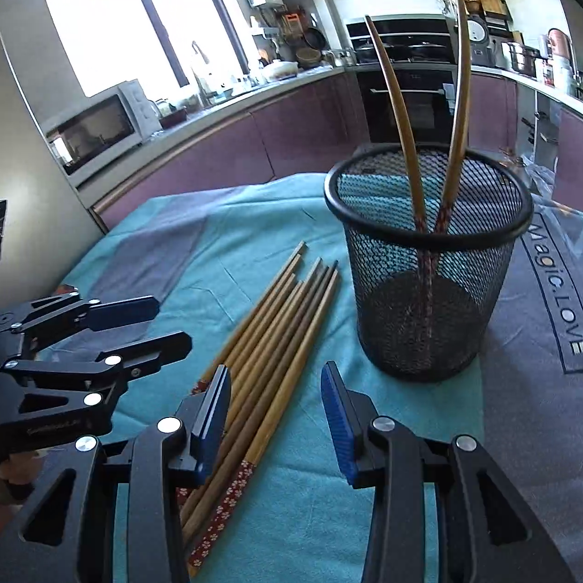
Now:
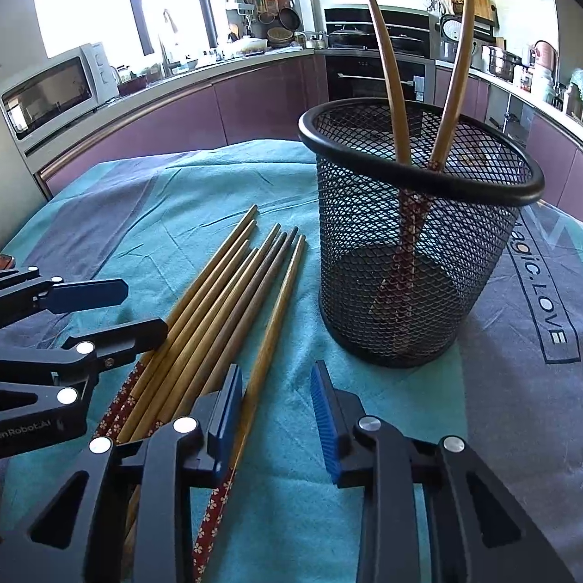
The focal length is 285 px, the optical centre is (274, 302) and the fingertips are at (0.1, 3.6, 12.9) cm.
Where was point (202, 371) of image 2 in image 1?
[257, 387]
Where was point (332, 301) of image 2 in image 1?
[365, 327]
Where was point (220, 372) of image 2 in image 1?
[272, 388]
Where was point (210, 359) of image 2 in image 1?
[264, 377]
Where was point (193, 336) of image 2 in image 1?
[250, 357]
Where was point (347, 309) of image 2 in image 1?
[378, 334]
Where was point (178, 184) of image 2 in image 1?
[230, 222]
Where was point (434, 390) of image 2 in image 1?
[455, 403]
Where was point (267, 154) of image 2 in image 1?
[310, 189]
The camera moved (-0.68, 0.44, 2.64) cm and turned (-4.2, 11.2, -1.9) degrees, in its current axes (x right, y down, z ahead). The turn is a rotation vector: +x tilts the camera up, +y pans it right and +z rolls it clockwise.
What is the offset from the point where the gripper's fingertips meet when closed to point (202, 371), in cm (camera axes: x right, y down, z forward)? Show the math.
In image 1: (257, 387)
Lens distortion: small
Without the rotation = (257, 387) rotated by (4.2, -11.2, 1.9) degrees = (198, 365)
Shift in y = 365 - 371 = -6 px, too small to triangulate
Estimated depth ≈ 12.6 cm
Right of the camera ≈ -3.3 cm
Down from the camera ≈ 3.2 cm
Offset = (right, down, depth) - fingertips = (-3.3, 3.2, 12.6) - (0.1, 3.6, 12.9) = (-3.4, -0.4, -0.3) cm
Between the fingers? maybe
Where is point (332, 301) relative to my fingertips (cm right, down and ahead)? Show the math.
In image 1: (365, 327)
Lens distortion: too large to triangulate
Estimated depth ≈ 12.5 cm
Right of the camera = (x - centre x) * depth / focal length = (332 - 274) * 12.5 / 285 = 2.5 cm
Down from the camera = (y - centre y) * depth / focal length = (301 - 302) * 12.5 / 285 = 0.0 cm
Offset = (right, down, depth) - fingertips = (2.5, 0.0, 12.5) - (0.1, 3.6, 12.9) = (2.4, -3.6, -0.4) cm
Between the fingers? no
